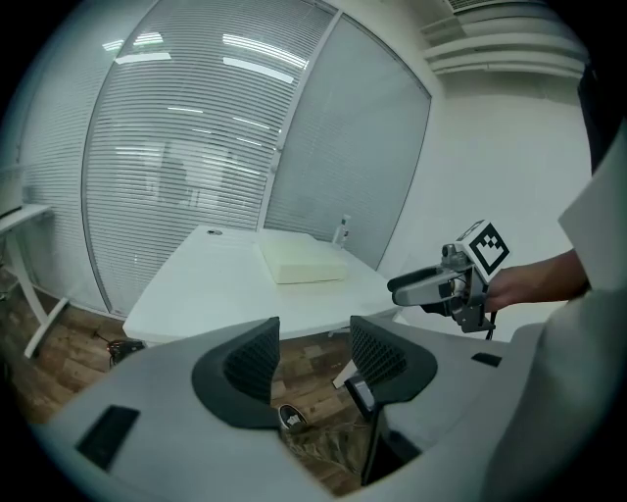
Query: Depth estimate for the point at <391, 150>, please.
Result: approximately 93.2 centimeters
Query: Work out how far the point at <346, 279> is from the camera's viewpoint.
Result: approximately 53.4 centimeters
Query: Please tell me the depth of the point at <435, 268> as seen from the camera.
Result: approximately 22.4 centimeters
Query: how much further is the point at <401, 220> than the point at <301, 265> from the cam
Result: approximately 84.4 centimeters
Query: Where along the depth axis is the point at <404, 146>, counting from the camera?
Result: approximately 96.6 centimeters
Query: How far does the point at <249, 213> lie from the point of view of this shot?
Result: approximately 72.8 centimeters
